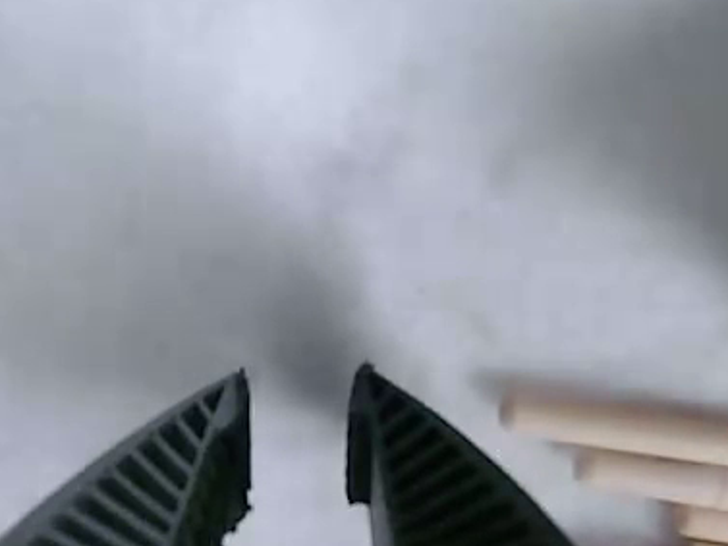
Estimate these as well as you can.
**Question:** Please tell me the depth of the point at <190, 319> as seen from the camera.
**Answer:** Approximately 130 millimeters.

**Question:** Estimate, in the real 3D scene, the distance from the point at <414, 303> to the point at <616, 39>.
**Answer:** Approximately 46 millimeters.

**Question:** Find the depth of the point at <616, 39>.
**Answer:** Approximately 122 millimeters.

